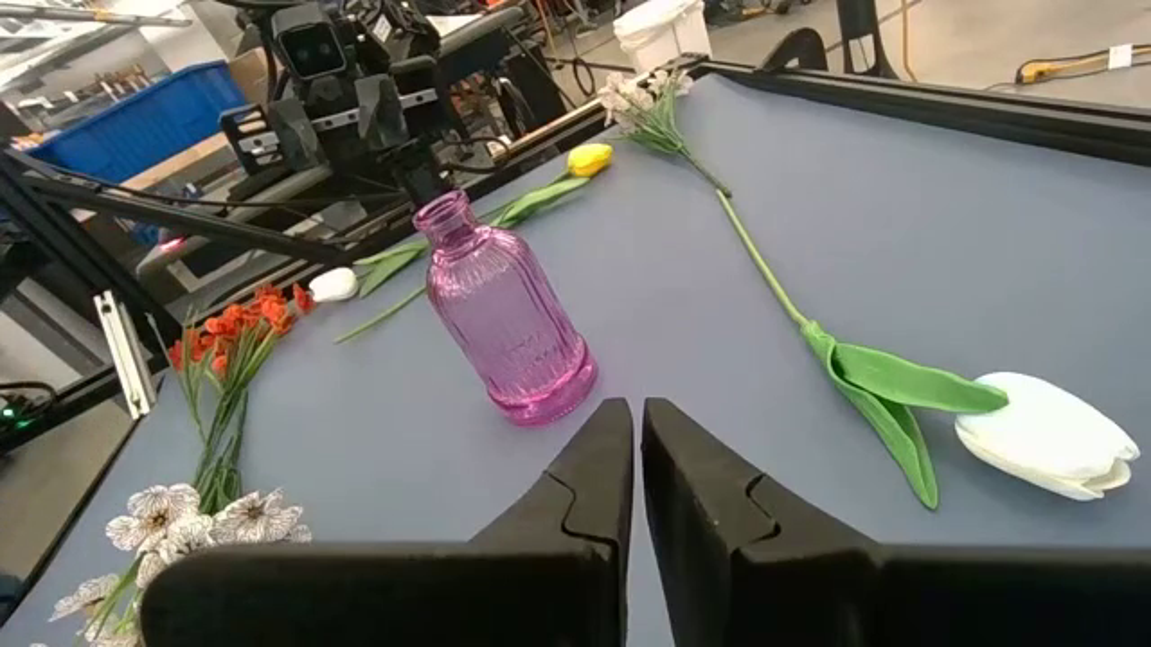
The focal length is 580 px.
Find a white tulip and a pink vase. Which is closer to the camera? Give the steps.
White tulip: pixel (1045, 439), depth ≈ 18.3 cm
Pink vase: pixel (497, 306), depth ≈ 29.0 cm
Comparison: 18.3 < 29.0
Closer: white tulip
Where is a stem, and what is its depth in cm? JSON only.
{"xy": [738, 223], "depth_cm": 40.7}
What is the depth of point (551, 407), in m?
0.32
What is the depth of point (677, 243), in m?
0.42
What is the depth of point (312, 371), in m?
0.51
